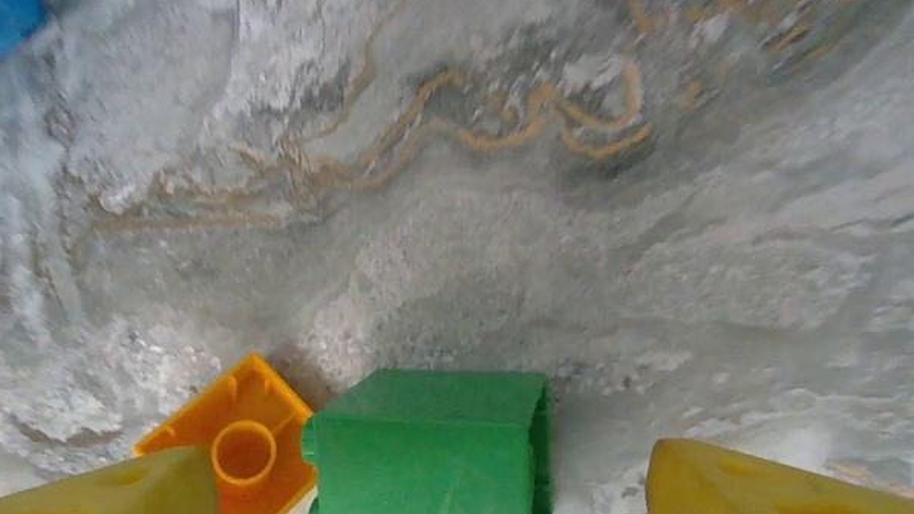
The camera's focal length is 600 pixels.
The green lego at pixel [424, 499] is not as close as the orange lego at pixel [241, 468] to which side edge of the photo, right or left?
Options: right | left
left

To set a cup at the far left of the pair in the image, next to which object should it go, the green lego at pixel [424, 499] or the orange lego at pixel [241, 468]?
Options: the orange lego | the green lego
the orange lego

